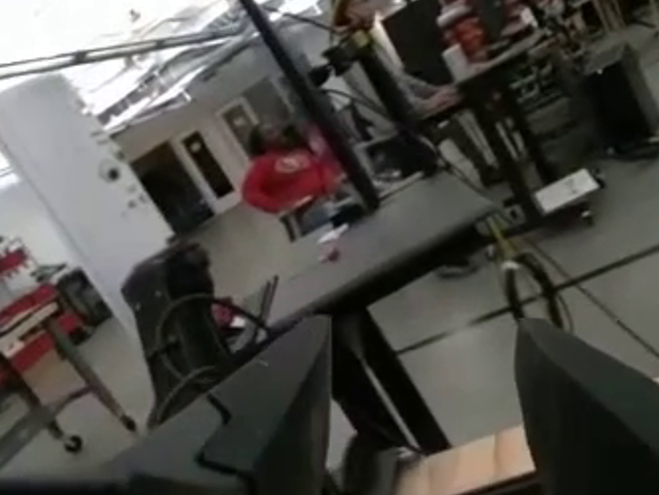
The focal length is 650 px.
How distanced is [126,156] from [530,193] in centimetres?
292.9

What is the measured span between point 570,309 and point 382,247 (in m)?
1.652

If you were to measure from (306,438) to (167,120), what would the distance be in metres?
5.037

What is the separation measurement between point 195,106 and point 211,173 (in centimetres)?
52.5

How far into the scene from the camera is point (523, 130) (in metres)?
3.562

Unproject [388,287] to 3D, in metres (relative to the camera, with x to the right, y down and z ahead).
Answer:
(0.103, 0.068, 1.116)

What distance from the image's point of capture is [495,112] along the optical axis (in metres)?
3.487

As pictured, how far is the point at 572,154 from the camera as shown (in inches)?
158.92

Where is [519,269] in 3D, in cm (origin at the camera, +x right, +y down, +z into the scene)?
(45.9, 5.3, 153.3)

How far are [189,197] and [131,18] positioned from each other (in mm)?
1342

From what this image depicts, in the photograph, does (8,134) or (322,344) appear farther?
(8,134)

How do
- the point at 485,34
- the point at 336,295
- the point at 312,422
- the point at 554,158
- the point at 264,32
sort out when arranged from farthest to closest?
the point at 554,158, the point at 485,34, the point at 336,295, the point at 264,32, the point at 312,422

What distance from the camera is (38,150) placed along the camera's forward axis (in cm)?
432.9

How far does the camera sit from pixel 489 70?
122.33 inches

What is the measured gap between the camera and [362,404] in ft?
3.949

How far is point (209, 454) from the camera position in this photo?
2.51 inches

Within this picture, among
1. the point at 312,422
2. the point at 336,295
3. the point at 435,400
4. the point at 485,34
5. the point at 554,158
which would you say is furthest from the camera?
the point at 554,158

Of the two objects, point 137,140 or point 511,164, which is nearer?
point 511,164

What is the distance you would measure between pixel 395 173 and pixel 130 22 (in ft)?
12.069

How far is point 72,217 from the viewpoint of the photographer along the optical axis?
440.6 centimetres

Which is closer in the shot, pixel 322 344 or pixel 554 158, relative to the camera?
pixel 322 344

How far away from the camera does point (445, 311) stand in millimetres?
3223

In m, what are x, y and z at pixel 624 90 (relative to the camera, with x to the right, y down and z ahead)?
(1.699, -0.903, 3.587)
